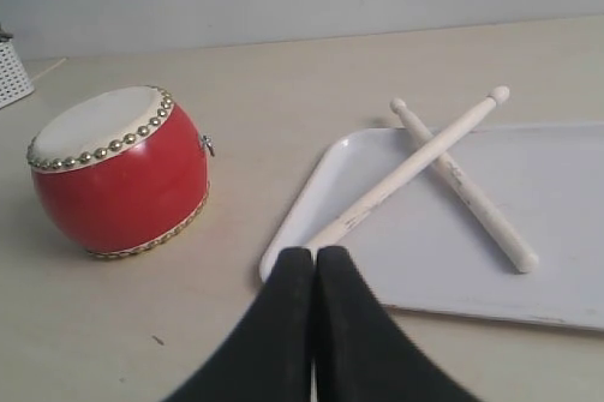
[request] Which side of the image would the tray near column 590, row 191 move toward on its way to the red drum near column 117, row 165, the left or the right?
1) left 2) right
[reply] 1)
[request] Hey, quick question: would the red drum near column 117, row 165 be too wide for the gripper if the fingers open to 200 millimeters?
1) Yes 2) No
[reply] 2)
